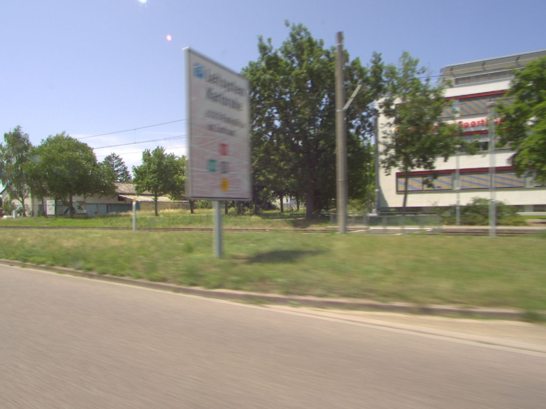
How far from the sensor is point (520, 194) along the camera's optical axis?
31084 mm

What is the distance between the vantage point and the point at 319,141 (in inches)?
1137

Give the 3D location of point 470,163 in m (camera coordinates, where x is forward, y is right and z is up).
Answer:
(32.47, 17.55, 3.54)

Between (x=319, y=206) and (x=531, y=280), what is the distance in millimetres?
28613

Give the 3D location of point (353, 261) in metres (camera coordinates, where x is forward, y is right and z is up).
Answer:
(8.06, 1.82, -1.23)

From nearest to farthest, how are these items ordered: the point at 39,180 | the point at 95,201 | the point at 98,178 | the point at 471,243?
the point at 471,243
the point at 98,178
the point at 39,180
the point at 95,201

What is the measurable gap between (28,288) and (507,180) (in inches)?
1395

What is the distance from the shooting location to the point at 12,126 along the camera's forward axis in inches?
1851

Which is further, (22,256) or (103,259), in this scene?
(22,256)

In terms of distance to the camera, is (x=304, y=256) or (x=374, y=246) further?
(x=374, y=246)

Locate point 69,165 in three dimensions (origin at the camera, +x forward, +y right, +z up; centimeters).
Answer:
(4803, -2852, 532)

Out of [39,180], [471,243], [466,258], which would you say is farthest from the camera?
[39,180]

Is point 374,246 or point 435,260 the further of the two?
point 374,246

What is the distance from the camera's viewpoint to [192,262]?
276 inches

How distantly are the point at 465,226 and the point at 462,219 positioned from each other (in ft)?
1.39

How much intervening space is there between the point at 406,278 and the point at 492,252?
4.37 metres

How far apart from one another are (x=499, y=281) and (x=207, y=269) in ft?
17.1

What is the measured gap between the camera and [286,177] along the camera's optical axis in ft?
91.6

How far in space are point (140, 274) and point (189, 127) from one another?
3.20m

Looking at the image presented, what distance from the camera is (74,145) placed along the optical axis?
47647 millimetres

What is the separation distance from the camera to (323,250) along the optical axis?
31.7 ft

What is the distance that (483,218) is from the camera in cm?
2210

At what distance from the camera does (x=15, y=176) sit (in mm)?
46761
